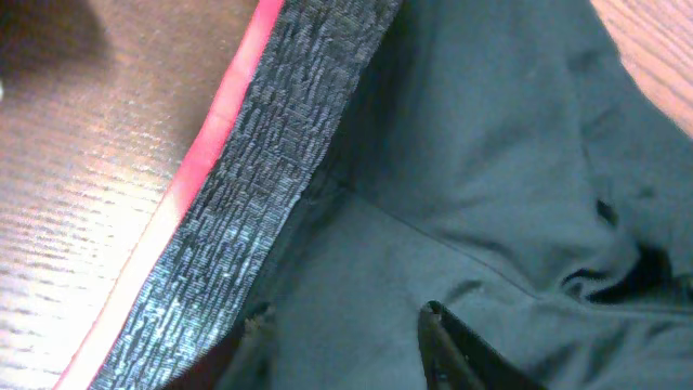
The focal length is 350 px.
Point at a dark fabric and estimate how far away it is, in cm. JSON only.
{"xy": [328, 33], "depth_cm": 14.4}
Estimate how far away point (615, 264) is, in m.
0.21
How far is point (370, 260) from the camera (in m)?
0.16
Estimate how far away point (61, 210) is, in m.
0.12
